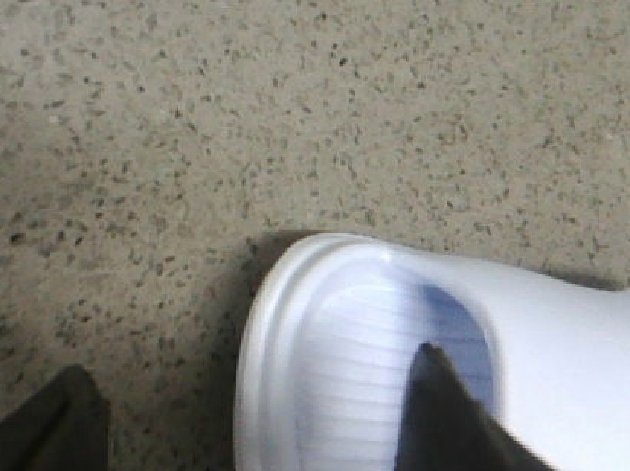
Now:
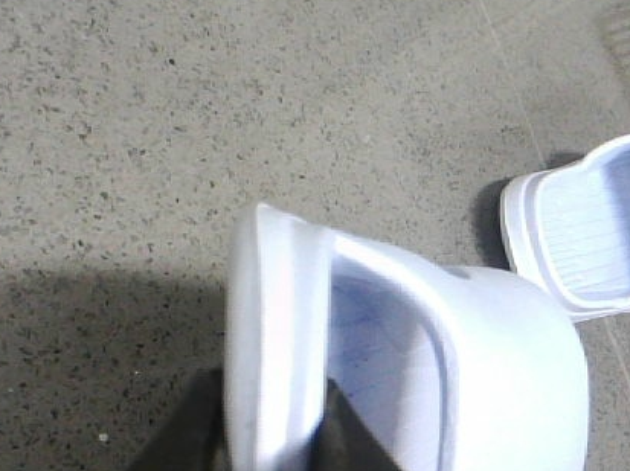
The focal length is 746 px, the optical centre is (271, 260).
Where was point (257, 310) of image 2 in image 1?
moved
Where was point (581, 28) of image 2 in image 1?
out of view
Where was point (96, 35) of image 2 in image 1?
[618, 134]
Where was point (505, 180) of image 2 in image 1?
out of view
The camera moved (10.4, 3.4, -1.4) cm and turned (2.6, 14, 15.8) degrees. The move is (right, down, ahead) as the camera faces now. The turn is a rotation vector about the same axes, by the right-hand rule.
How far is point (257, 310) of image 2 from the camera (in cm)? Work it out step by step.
Match in image 1: it moved, so can't triangulate
Depth by eye ≈ 11.4 cm
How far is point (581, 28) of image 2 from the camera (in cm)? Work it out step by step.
Match in image 1: out of view, so can't triangulate
Depth by eye ≈ 57.5 cm
